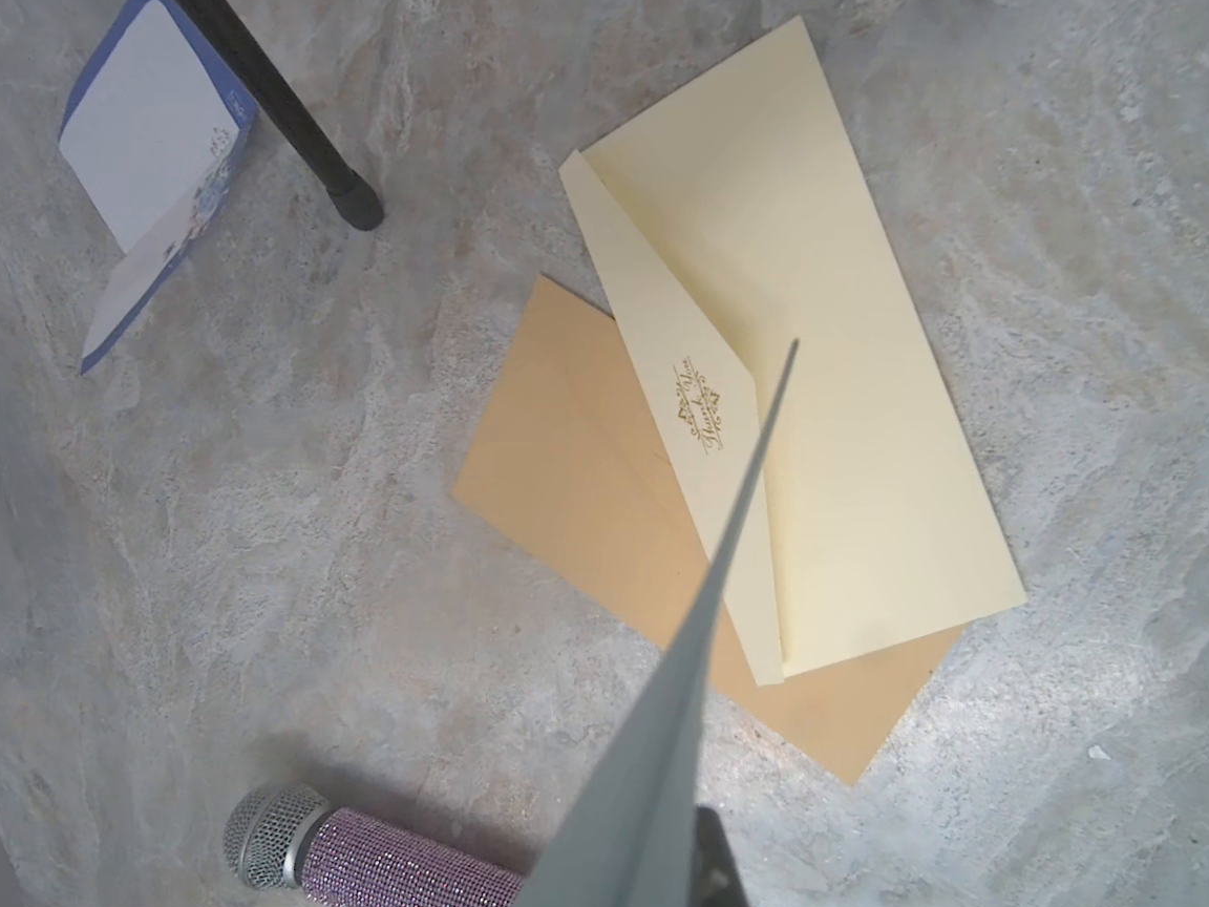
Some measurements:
If the image were cropped to keep only x < width / 2, would the glittery pink microphone at pixel column 360, row 865 be cut out?
no

If the picture were mirrored horizontally, on which side of the glittery pink microphone at pixel column 360, row 865 would the cream envelope at pixel column 724, row 209 show up, left or right?
left

